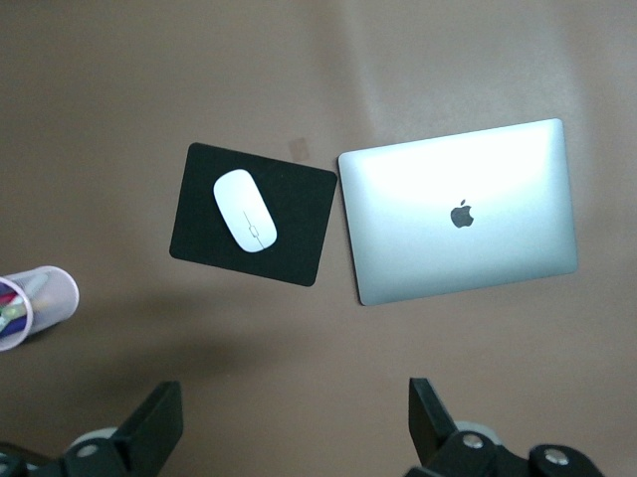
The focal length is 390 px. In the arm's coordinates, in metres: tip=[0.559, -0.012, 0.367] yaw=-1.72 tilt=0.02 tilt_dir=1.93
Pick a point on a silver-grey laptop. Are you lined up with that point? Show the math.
Silver-grey laptop: pixel (468, 211)
Going straight down, the gripper lands at: (320, 261)
Error right in the picture ≈ 0.200 m
Error up in the picture ≈ 0.067 m
Picture right, in the arm's axes = (cos(yaw), sin(yaw)) = (cos(-1.72), sin(-1.72)) = (-0.149, -0.989)
Picture up, in the arm's axes = (-sin(yaw), cos(yaw)) = (0.989, -0.149)
Move = error right · picture right + error up · picture up = 0.200 · (-0.149, -0.989) + 0.067 · (0.989, -0.149) = (0.036, -0.208) m
New position = tip + move = (0.559, -0.012) + (0.036, -0.208) = (0.595, -0.220) m
Length of the move = √(0.036² + (-0.208)²) = 0.211 m
Lined up (within 0.02 m)? 0.211 ≥ 0.02, so no
